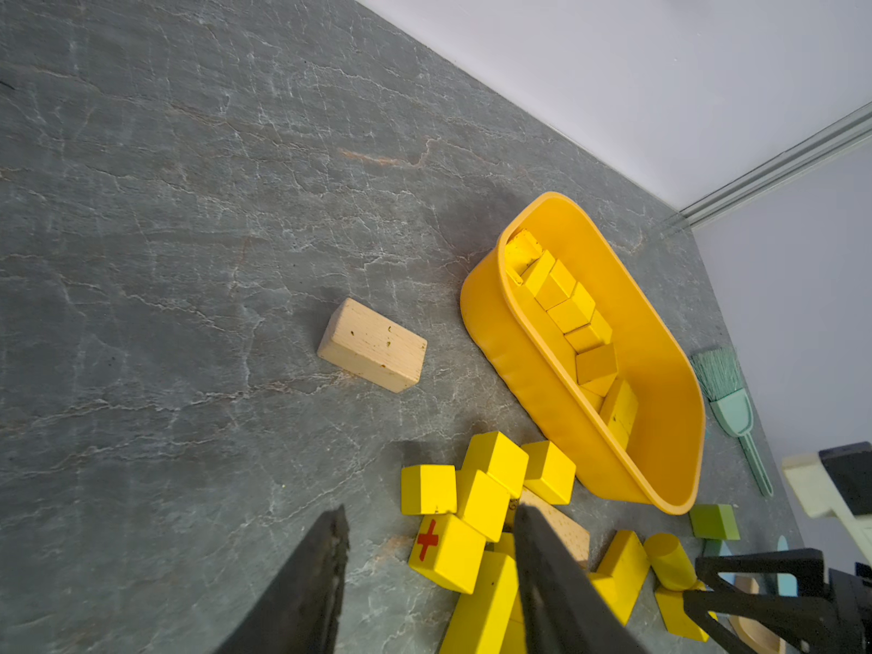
Between the yellow rounded block at pixel (550, 468) and the red cross, the one that comes first in depth is the red cross.
Measured across, the plain tan wooden block at pixel (365, 344) comes to 3.8 cm.
The span of the plain tan wooden block at pixel (365, 344) along its longest direction is 6.2 cm.
Along the camera's viewing axis, the plain tan wooden block at pixel (365, 344) is 21.6 cm out.
